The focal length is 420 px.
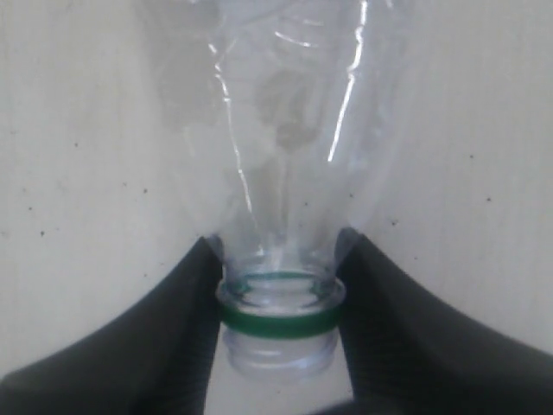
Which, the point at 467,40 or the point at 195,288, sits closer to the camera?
the point at 195,288

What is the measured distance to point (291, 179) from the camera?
128mm

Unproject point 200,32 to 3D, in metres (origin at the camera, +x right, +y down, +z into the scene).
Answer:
(-0.022, -0.046, 0.126)

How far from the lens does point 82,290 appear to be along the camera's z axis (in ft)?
0.48

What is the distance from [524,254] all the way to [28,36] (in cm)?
16.8

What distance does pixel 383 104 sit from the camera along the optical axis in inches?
4.83

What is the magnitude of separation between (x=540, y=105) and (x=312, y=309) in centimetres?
8.4

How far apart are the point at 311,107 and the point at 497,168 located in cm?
5.5

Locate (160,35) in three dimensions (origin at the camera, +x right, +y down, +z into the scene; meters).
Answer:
(-0.035, -0.047, 0.131)

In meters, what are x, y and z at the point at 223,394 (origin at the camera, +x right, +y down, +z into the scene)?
(-0.017, 0.068, 0.142)

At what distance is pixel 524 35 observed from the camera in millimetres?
117

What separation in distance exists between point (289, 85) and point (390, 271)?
0.06 m

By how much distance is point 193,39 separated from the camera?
12.7cm

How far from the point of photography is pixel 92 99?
0.14m

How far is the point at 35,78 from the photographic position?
14.3 cm

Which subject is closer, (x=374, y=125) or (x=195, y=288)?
(x=195, y=288)

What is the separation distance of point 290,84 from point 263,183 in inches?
1.20

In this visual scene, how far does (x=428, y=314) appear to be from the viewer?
0.08m

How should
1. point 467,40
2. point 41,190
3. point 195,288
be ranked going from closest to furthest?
point 195,288, point 467,40, point 41,190

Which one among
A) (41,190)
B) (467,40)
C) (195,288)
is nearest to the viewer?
(195,288)

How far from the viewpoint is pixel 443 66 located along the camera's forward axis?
121 mm
